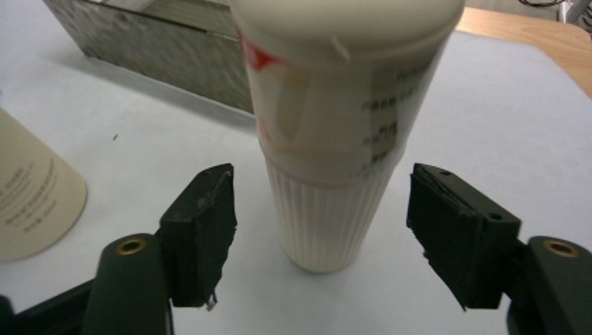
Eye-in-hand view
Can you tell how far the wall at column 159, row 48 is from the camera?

25.7 cm

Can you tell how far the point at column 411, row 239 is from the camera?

20.6 cm

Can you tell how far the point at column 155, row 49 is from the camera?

26.2 cm

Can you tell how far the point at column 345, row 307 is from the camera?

18.5 cm

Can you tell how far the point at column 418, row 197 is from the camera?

9.2 cm

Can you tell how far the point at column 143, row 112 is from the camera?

28.3 cm

